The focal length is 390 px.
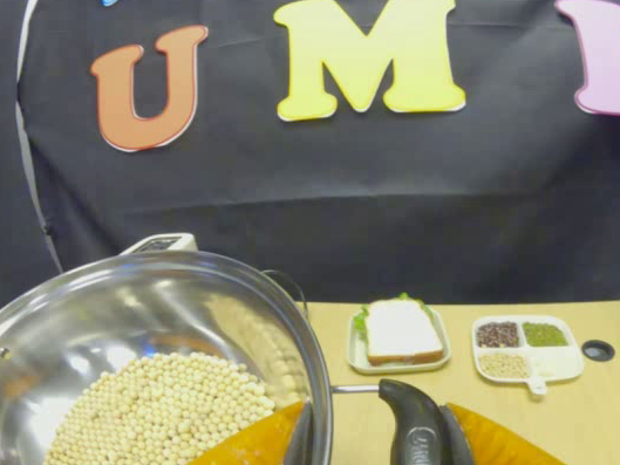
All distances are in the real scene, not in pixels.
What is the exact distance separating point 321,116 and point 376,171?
16.7cm

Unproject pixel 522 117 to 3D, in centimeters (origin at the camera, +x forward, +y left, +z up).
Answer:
(60.2, -38.9, 25.9)

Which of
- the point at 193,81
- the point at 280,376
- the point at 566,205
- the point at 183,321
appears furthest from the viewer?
the point at 193,81

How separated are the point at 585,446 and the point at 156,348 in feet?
1.476

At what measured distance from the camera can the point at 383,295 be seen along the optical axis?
796mm

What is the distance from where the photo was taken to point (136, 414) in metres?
0.190

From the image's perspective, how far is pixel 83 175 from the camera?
771mm

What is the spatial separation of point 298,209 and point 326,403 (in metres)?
0.666

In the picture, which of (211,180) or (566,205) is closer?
(566,205)

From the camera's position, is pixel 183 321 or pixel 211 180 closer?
pixel 183 321

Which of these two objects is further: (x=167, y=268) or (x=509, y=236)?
(x=509, y=236)

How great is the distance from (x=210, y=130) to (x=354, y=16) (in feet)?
1.298

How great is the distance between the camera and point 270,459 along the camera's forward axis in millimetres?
91

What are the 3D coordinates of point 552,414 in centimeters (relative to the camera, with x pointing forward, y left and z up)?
(33.6, -28.8, -24.9)

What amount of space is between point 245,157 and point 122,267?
0.561 m

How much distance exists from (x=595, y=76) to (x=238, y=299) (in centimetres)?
76.2

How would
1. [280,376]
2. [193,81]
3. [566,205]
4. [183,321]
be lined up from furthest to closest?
[193,81] → [566,205] → [183,321] → [280,376]

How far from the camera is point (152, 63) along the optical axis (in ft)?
2.312

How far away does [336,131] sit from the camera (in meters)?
0.721

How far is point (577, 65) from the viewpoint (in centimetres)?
52.5

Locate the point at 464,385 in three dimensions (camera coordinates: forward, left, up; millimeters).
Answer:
(428, -200, -230)

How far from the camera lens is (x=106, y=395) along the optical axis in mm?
206

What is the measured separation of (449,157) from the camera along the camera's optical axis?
672 millimetres
